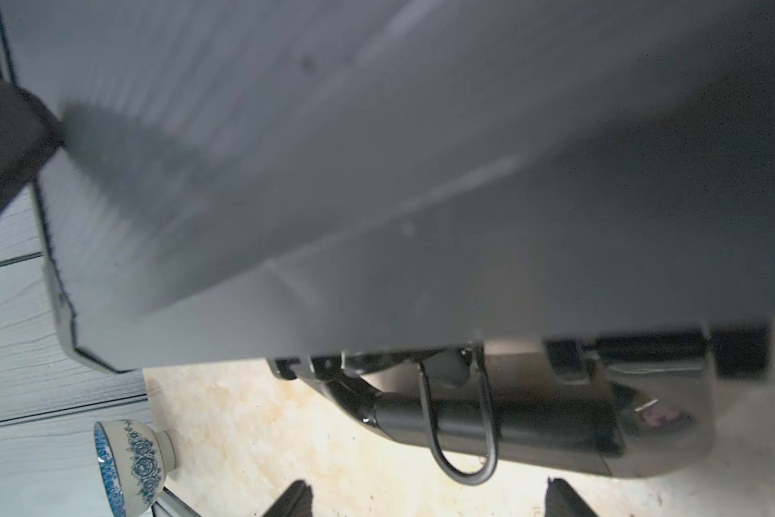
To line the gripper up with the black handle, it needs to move 1.7 centimetres right.
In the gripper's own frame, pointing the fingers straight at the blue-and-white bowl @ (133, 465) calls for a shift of 32.4 centimetres left and 23.0 centimetres down.
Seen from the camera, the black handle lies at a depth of 10.5 centimetres.
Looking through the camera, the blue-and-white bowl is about 35.8 centimetres away.
